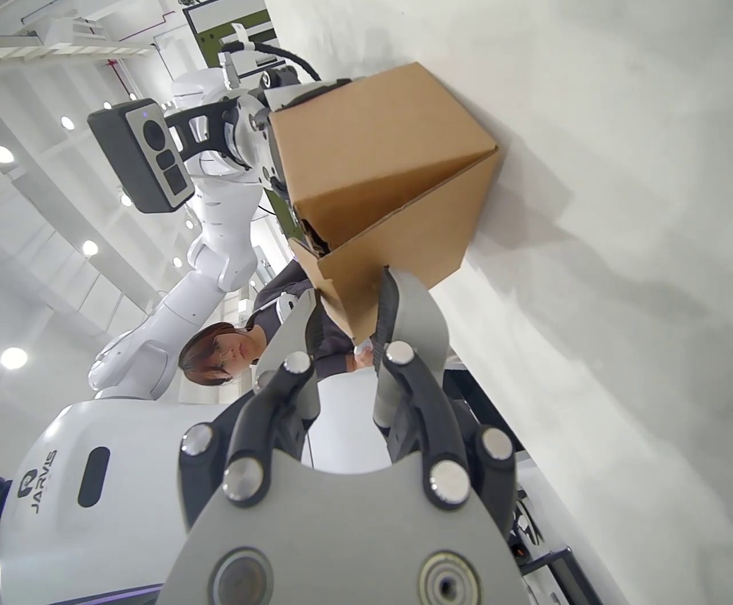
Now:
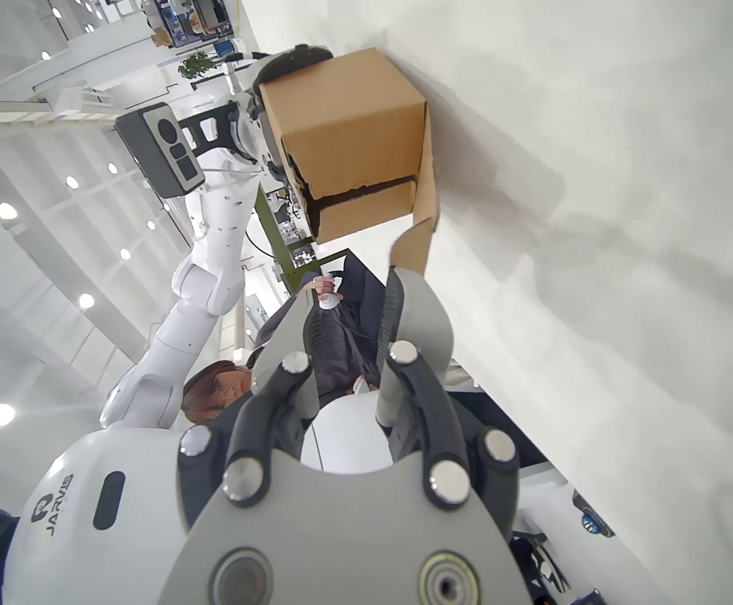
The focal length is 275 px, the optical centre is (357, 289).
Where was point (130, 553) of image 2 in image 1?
[116, 531]
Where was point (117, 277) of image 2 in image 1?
[119, 223]
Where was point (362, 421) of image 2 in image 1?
[357, 405]
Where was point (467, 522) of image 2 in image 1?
on the gripper
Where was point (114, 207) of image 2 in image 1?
hidden
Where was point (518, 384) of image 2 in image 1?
[540, 415]
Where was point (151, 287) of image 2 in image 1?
[154, 235]
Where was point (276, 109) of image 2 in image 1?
moved
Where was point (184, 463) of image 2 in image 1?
on the gripper
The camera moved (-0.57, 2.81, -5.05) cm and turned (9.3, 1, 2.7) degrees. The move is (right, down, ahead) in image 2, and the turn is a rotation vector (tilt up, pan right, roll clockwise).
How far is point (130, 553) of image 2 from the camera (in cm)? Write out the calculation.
Match in image 1: (116, 531)
Lens distortion: too large to triangulate
Depth ≈ 26.9 cm
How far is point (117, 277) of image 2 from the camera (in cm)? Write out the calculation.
Match in image 1: (119, 223)
Lens distortion: too large to triangulate
Depth ≈ 514.6 cm
